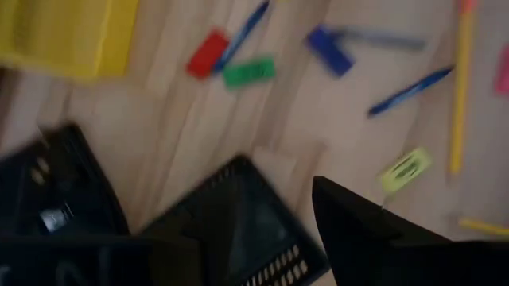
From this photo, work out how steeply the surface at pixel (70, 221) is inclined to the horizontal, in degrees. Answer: 3
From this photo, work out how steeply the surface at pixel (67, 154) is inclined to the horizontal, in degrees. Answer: 62
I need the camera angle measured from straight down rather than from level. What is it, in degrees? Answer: 1
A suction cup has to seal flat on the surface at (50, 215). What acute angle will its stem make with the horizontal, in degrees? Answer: 64
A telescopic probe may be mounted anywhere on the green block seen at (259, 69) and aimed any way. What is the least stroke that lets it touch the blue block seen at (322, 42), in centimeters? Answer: 4
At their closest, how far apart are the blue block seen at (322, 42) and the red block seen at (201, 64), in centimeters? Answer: 7
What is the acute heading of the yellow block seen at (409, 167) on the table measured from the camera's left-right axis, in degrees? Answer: 37
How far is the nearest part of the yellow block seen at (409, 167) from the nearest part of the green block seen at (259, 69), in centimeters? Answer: 14
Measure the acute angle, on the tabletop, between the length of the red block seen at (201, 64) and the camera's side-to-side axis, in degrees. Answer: 55
